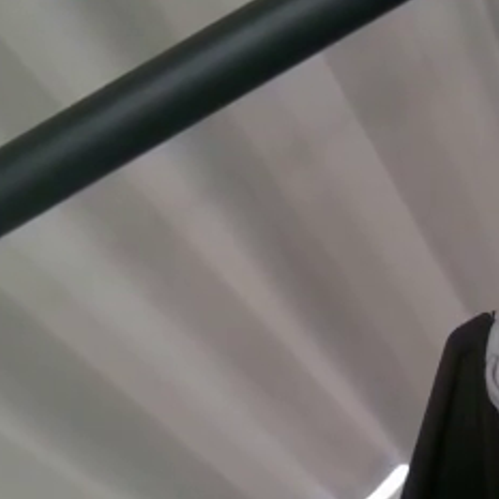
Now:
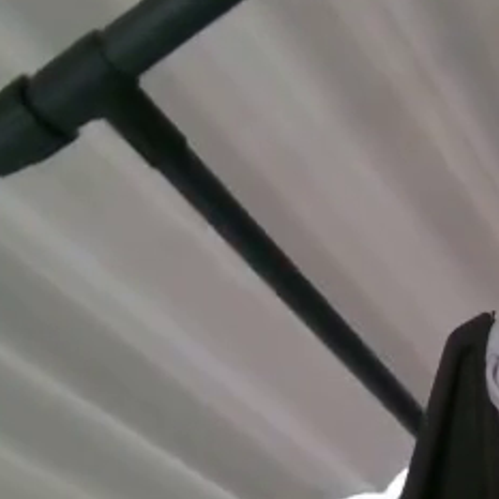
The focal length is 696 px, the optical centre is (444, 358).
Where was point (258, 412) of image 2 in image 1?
out of view
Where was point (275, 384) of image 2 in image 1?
out of view
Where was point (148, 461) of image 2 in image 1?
out of view
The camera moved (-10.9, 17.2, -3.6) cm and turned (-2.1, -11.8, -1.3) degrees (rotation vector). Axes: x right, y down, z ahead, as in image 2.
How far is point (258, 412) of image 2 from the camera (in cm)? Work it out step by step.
In image 1: out of view, so can't triangulate
Estimated depth ≈ 134.9 cm
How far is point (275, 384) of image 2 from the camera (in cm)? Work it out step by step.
In image 1: out of view, so can't triangulate
Estimated depth ≈ 131.0 cm
